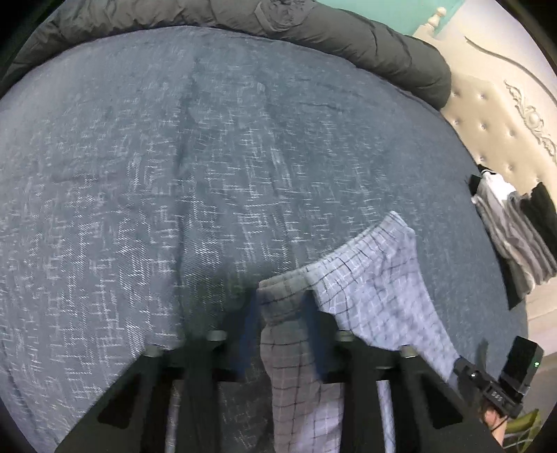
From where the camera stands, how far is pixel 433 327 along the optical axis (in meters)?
0.19

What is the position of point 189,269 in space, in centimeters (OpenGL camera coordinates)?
(-6.4, -2.4, -14.3)

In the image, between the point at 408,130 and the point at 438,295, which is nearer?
the point at 438,295

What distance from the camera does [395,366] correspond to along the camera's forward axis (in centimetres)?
6.1

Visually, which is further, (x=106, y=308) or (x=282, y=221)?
(x=282, y=221)

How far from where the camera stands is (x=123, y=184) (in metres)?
0.14

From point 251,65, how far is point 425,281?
442mm

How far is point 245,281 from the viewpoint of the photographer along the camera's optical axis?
154 millimetres

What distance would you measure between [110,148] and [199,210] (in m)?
0.12

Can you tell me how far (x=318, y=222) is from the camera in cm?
19.8

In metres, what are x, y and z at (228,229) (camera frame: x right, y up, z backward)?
(-0.040, 0.005, -0.165)

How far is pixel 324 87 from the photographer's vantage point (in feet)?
1.11

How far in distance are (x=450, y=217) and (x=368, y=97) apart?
1.086ft

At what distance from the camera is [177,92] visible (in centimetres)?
20.8

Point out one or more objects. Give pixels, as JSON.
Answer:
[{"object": "cream tufted headboard", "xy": [494, 115]}, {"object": "rolled grey duvet", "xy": [348, 38]}]

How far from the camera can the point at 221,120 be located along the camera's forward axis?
211 millimetres

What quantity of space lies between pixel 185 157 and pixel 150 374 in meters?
0.18

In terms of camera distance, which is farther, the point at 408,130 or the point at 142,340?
the point at 408,130
